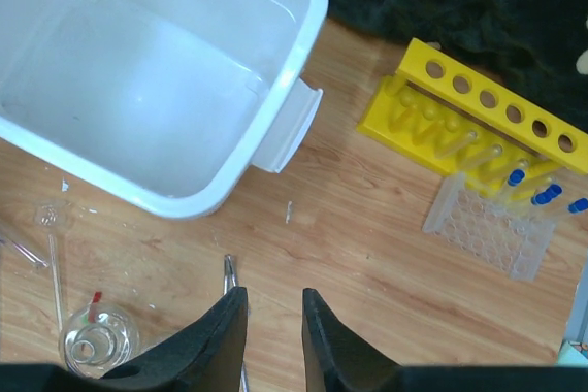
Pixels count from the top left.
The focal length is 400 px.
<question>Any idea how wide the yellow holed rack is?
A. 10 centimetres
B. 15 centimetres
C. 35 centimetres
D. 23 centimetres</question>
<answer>A</answer>
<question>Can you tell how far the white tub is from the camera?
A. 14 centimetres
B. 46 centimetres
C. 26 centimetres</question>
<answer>B</answer>
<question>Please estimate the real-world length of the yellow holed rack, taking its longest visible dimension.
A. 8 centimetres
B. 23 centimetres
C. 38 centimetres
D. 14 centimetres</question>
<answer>B</answer>
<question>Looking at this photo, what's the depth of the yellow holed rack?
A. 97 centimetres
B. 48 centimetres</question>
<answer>B</answer>
